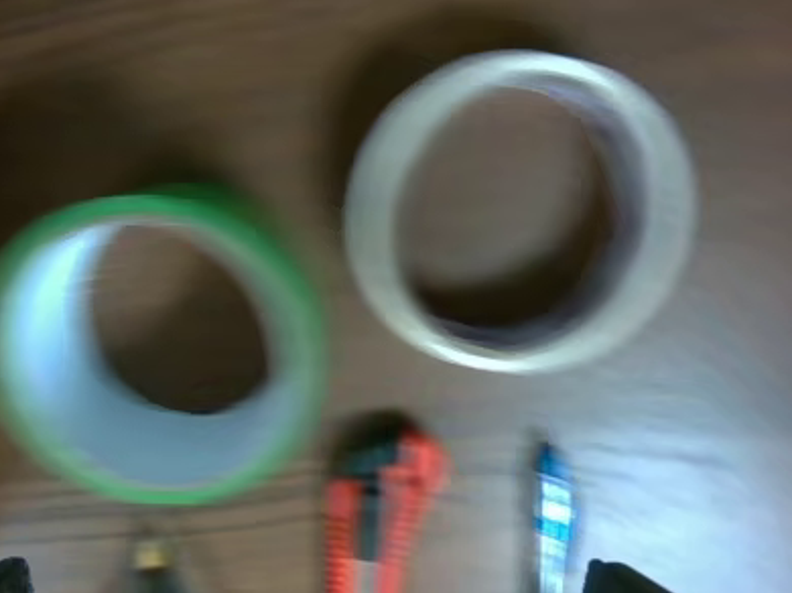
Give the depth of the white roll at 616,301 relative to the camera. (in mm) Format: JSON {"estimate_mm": 198}
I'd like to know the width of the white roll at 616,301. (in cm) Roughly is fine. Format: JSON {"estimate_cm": 11}
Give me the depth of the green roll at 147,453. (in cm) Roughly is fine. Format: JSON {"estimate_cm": 21}
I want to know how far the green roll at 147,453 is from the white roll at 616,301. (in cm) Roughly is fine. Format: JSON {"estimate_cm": 15}
